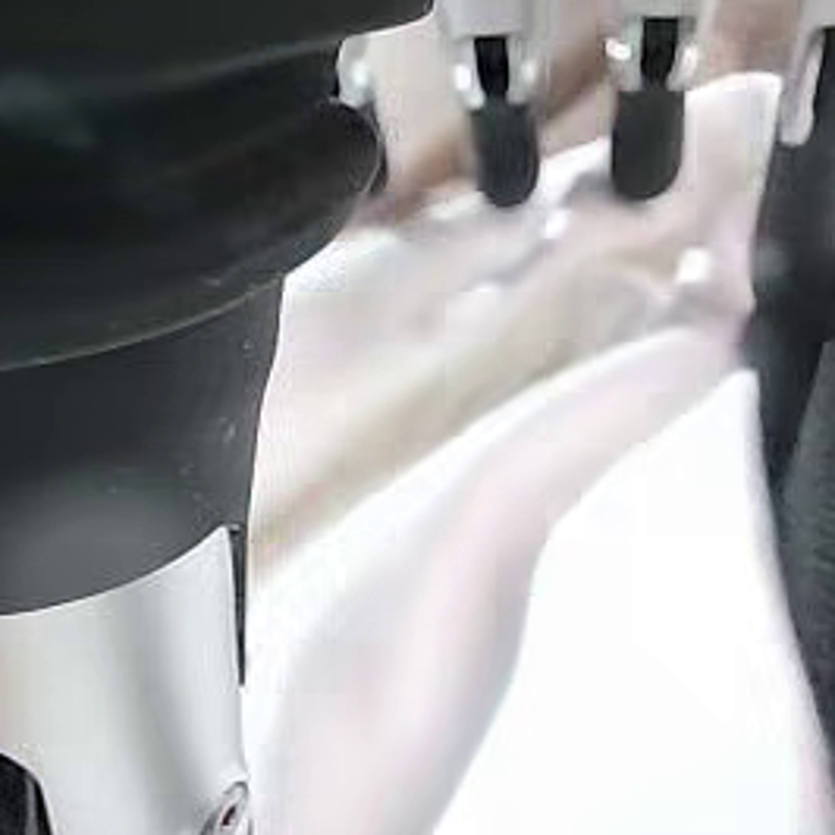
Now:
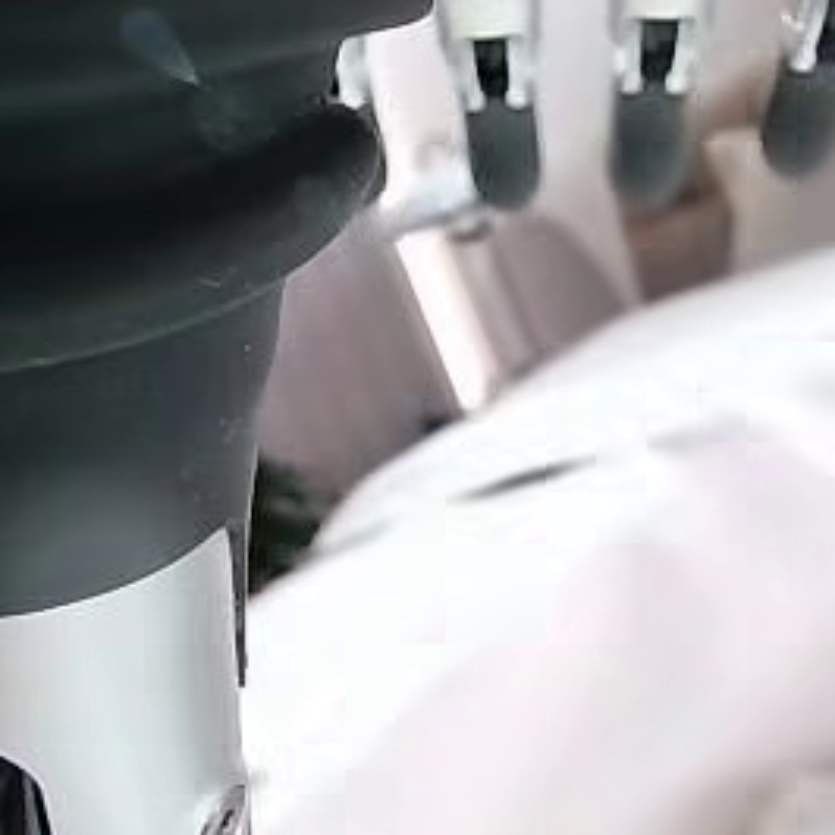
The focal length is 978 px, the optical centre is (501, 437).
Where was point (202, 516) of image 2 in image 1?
on the gripper
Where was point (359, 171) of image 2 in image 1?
on the gripper
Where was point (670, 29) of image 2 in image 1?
on the gripper
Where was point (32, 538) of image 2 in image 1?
on the gripper
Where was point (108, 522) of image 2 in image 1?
on the gripper
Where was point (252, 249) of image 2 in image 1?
on the gripper
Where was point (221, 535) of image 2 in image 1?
on the gripper
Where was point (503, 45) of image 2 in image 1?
on the gripper
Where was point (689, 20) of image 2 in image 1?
on the gripper
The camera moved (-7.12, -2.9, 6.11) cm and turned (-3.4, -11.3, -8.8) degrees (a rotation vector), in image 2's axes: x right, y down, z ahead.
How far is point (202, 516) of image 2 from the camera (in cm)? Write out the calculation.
In image 1: it moves with the camera, so can't triangulate
Depth ~ 6.8 cm
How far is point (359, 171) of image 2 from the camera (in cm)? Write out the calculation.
In image 1: it moves with the camera, so can't triangulate
Depth ~ 6.5 cm
